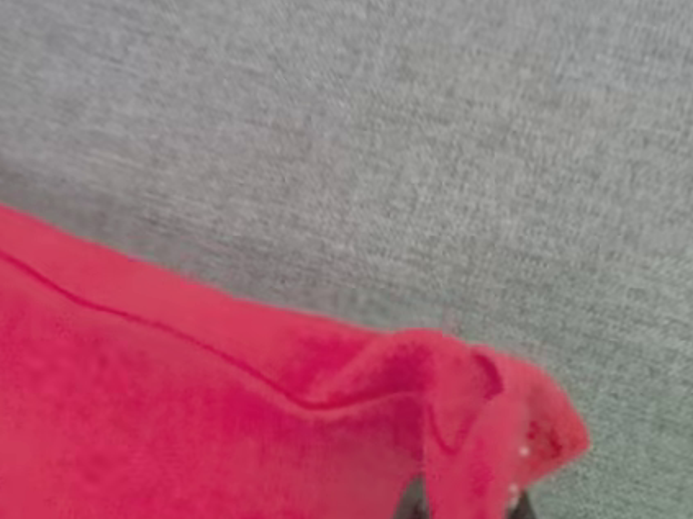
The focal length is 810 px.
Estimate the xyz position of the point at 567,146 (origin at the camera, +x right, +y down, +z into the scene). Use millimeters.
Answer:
(42, -21, 151)

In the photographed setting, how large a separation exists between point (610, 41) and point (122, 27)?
9.6cm

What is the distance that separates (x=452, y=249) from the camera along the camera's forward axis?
14.9 cm

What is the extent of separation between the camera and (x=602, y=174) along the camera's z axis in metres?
0.149

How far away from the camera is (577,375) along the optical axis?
0.139 m

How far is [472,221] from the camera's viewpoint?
150mm

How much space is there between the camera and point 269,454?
0.130 m

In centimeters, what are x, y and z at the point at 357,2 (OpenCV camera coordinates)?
(0.3, -5.0, 16.6)

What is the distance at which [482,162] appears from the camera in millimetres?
153

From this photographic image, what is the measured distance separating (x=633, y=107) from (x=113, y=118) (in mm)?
99

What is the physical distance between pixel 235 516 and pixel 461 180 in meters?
0.072

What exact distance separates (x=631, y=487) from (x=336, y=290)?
0.206ft

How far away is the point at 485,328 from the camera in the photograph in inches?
5.64

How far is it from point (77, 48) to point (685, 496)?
14.3 cm

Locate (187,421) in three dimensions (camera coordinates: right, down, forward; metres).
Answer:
(-0.026, 0.027, 0.135)

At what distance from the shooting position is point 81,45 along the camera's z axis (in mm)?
172

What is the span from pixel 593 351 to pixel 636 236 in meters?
0.023

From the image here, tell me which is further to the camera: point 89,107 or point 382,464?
point 89,107

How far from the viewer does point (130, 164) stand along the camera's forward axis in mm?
163
